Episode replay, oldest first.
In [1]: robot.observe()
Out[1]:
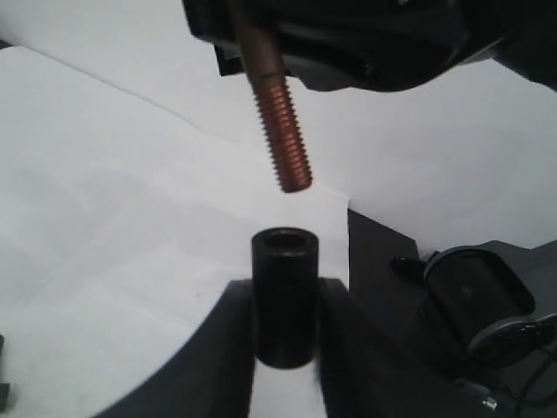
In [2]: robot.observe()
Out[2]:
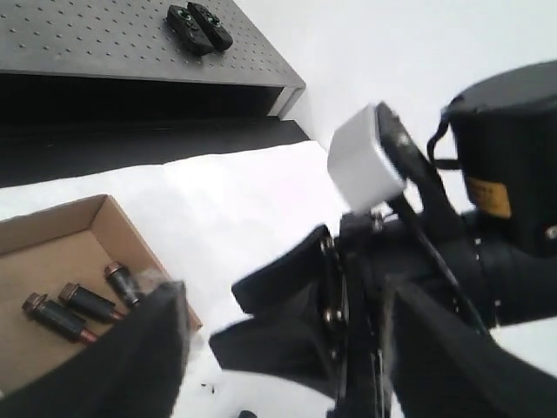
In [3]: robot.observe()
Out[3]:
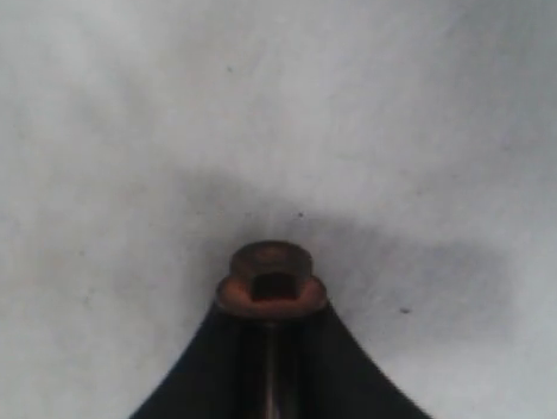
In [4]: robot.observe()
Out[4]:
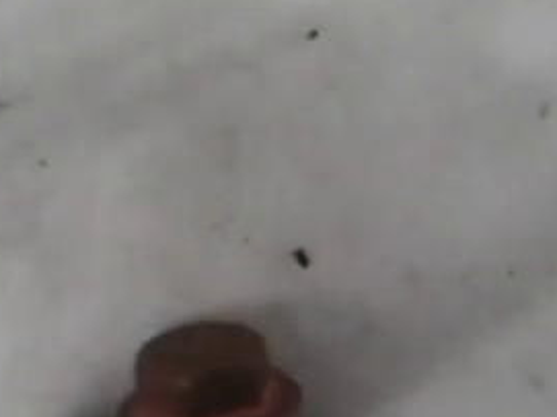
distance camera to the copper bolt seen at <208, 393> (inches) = 4.2
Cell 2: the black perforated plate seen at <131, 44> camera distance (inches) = 21.9
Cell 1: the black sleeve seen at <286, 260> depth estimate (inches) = 4.0
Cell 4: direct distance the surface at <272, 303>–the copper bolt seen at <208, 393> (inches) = 0.8
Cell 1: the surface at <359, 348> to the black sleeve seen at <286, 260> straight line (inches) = 1.1
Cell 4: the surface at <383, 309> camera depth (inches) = 5.1
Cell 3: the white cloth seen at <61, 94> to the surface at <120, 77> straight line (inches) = 0.5
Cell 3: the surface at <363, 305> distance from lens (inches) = 4.9
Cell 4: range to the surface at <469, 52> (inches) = 5.0
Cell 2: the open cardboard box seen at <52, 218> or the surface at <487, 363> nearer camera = surface at <487, 363>
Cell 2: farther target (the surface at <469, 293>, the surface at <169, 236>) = surface at <169, 236>
